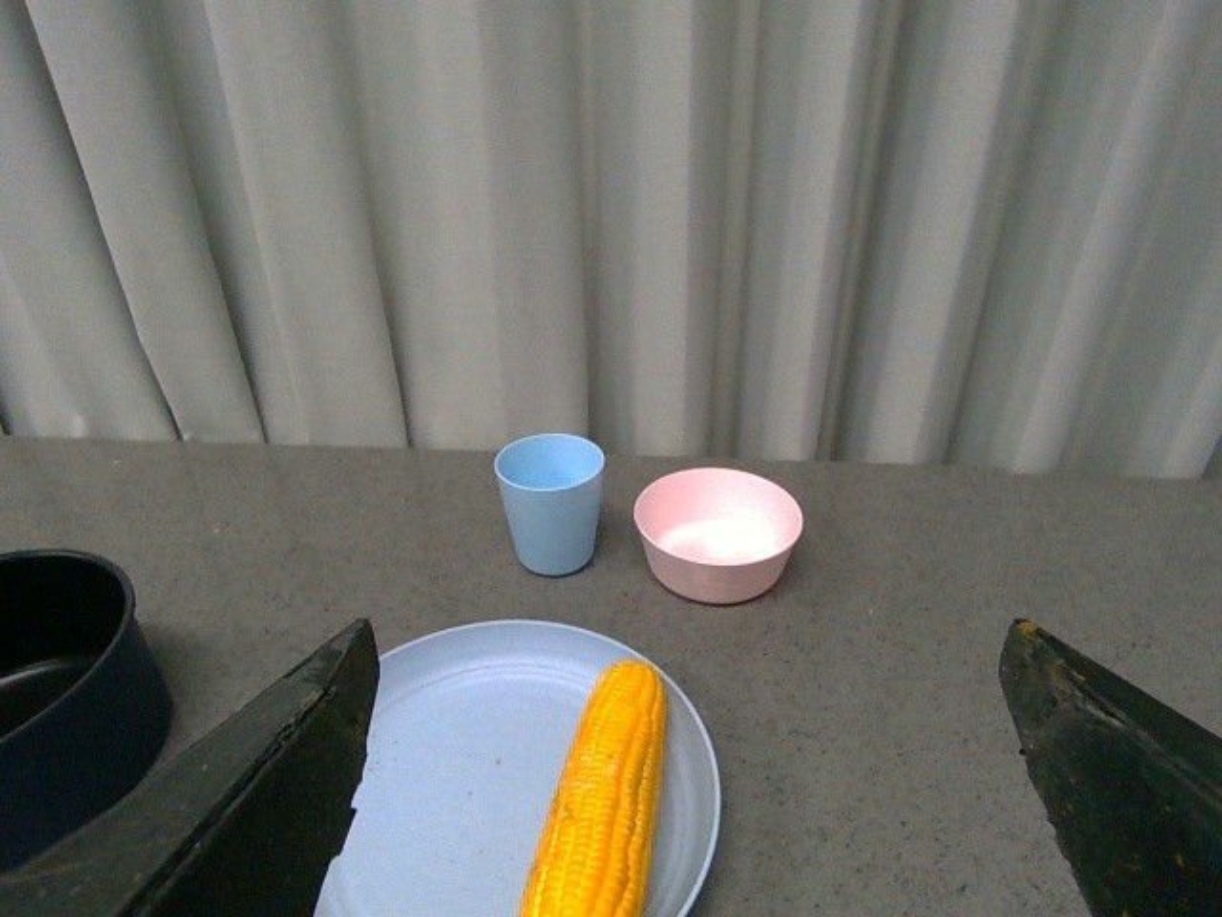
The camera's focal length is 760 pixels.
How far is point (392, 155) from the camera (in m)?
0.606
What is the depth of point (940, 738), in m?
0.425
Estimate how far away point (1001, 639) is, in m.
0.493
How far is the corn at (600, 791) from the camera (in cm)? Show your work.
True size ~ 4.6 cm
Opposite edges: (560, 785), (660, 800)
Size in the image = sqrt((660 - 560)**2 + (800 - 785)**2) = 101 px
Depth = focal length * true size / size in the image = 760 * 4.6 / 101 = 34.6 cm
